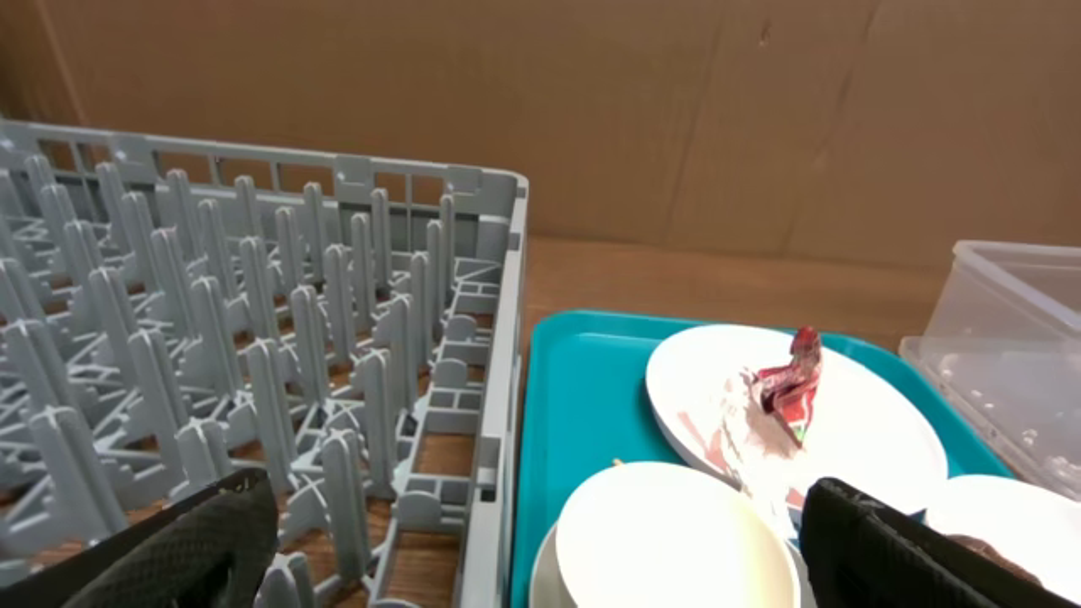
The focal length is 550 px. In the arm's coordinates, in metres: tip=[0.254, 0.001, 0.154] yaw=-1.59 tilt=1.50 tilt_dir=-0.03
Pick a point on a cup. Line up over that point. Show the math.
Cup: at (678, 532)
Where the gripper would land: below the picture
Offset right in the picture ≈ 0.058 m
Offset up in the picture ≈ 0.058 m
Picture right, in the arm's axes = (cos(yaw), sin(yaw)) = (cos(-1.59), sin(-1.59)) = (-0.019, -1.000)
Picture up, in the arm's axes = (-sin(yaw), cos(yaw)) = (1.000, -0.019)
Move = offset right * picture right + offset up * picture up = 0.058 * (-0.019, -1.000) + 0.058 * (1.000, -0.019) = (0.057, -0.059) m
Goal = tip + move = (0.254, 0.001) + (0.057, -0.059) = (0.311, -0.058) m
Distance to move = sqrt(0.057^2 + (-0.059)^2) = 0.082 m
Lined up to begin with (within 0.02 m)? 0.082 >= 0.02, so no
